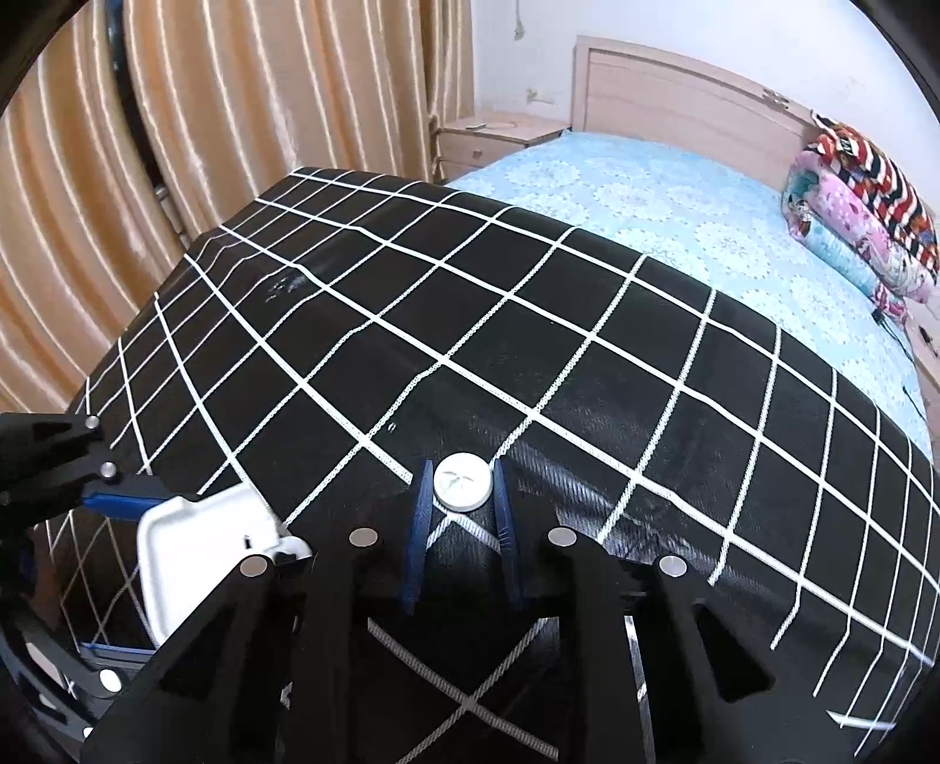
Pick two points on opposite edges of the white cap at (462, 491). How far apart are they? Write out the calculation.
Real span ≈ 2.1 cm
Endpoints: (462, 453), (462, 512)
Span in the image = 512 - 453 = 59 px
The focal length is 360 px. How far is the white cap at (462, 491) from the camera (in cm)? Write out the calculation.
Depth = focal length · real span / span in the image = 360 · 2.1 / 59 = 12.8 cm
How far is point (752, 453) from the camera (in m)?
0.122
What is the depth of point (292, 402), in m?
0.157
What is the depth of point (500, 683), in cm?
8.8
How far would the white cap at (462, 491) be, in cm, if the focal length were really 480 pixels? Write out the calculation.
Depth = focal length · real span / span in the image = 480 · 2.1 / 59 = 17.1 cm
